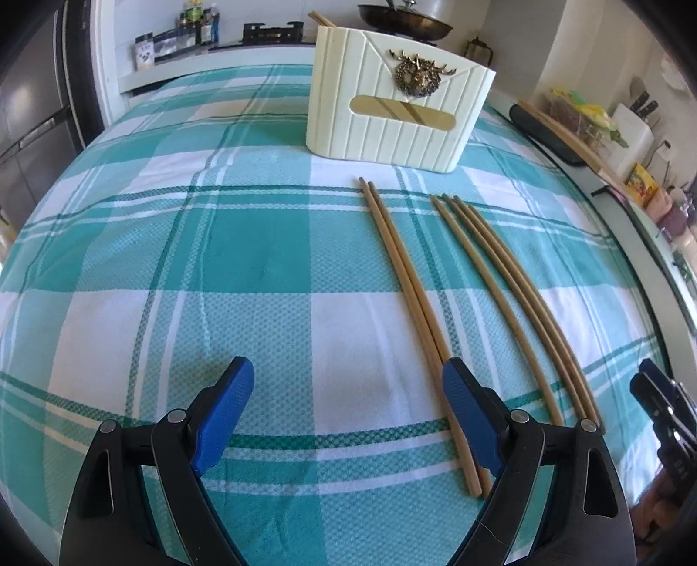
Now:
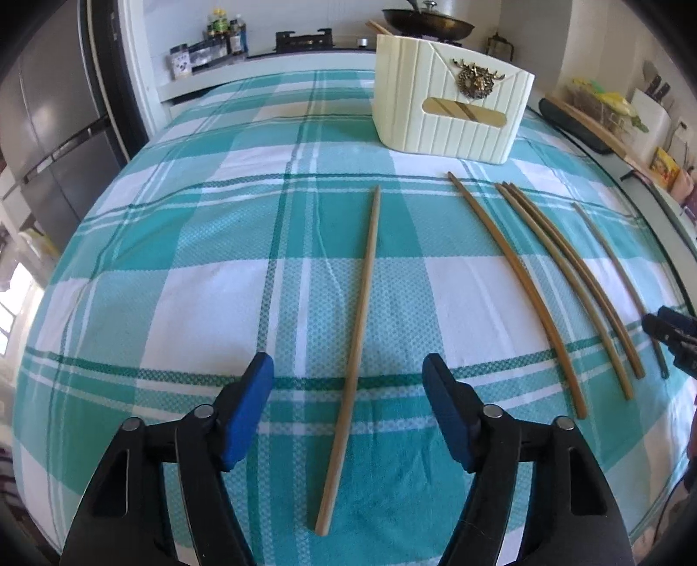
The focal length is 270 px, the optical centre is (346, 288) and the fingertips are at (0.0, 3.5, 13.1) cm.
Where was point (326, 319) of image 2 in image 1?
[188, 364]
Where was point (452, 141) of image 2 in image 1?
[386, 146]
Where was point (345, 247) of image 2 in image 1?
[224, 278]
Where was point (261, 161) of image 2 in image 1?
[175, 169]
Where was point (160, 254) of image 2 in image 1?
[69, 274]
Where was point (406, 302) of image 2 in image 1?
[276, 351]
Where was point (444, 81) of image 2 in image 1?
[378, 76]
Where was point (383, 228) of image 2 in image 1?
[272, 255]
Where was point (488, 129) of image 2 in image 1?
[432, 132]
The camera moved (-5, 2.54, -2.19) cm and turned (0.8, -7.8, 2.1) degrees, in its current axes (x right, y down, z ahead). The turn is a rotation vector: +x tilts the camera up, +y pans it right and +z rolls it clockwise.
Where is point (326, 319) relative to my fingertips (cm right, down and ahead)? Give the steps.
Match in image 1: (188, 364)
Lens distortion: too large to triangulate
Depth by eye ~ 14.4 cm
Right of the camera = (x - centre x) * depth / focal length = (326 - 346) * 14.4 / 270 = -1.1 cm
Down from the camera = (y - centre y) * depth / focal length = (319 - 288) * 14.4 / 270 = 1.7 cm
From the fingertips = (right, down, depth) - fingertips = (-1.1, 1.7, 14.4) - (0.0, 3.5, 13.1) = (-1.1, -1.8, 1.3) cm
Between the fingers? no
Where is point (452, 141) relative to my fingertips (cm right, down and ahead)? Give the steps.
Match in image 1: (386, 146)
Lens distortion: too large to triangulate
Depth by eye ~ 23.8 cm
Right of the camera ~ 11.2 cm
Down from the camera ~ -15.5 cm
From the fingertips = (right, down, depth) - fingertips = (11.2, -15.5, 23.8) - (0.0, 3.5, 13.1) = (11.2, -19.0, 10.7) cm
Between the fingers? no
